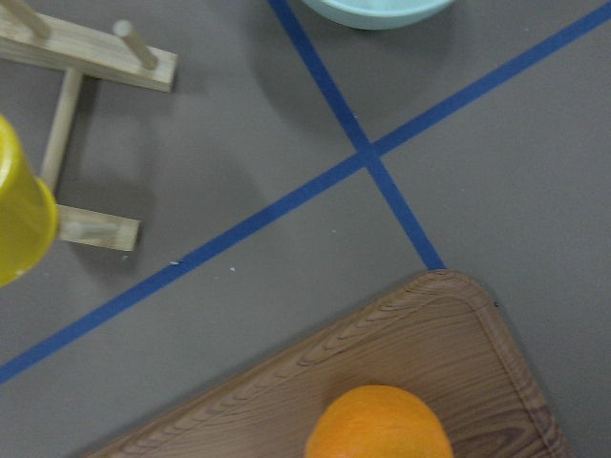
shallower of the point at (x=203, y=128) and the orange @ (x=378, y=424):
the orange @ (x=378, y=424)
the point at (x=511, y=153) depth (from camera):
0.279 m
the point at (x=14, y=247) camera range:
0.200 m
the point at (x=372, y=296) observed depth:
0.276 m
